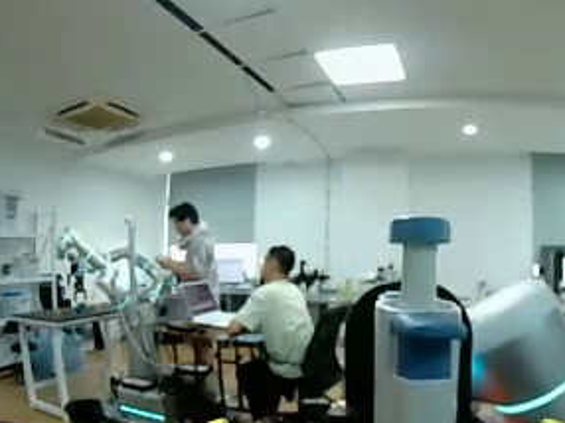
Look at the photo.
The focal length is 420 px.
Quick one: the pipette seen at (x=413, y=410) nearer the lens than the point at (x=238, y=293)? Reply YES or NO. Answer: YES.
